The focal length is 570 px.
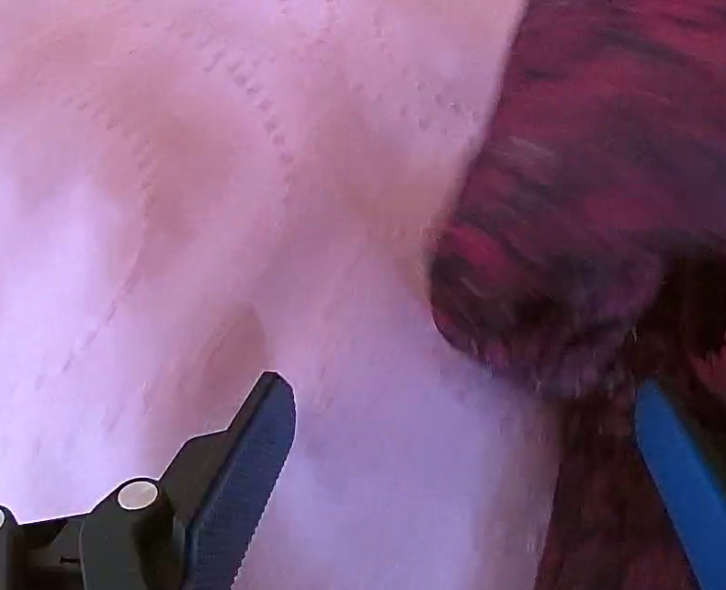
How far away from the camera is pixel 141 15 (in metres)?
0.20

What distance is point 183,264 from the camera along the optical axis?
0.504 ft

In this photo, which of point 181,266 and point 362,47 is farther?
point 362,47

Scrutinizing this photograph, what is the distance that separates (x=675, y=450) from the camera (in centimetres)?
9.1

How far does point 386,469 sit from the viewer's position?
13.9cm

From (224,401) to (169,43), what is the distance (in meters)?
0.14

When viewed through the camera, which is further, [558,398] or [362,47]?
[362,47]

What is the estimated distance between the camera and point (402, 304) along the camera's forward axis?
0.16 meters

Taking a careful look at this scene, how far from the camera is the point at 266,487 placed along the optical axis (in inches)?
4.22

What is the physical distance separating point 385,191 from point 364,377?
0.07m

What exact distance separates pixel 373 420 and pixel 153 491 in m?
0.07

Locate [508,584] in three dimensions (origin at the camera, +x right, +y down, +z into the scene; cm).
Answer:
(3.4, 7.5, 12.9)

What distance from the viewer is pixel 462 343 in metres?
0.15

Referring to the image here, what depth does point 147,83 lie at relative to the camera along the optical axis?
0.18m

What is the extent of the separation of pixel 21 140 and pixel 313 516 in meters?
0.15

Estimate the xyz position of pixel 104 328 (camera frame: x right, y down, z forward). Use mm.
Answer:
(-68, 10, 139)

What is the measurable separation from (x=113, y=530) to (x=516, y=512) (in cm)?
10.4

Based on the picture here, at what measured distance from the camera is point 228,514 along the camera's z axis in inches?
3.45

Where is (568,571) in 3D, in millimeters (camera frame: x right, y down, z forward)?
(49, 72, 126)

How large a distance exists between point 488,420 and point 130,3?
8.48 inches

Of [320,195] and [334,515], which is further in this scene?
[320,195]
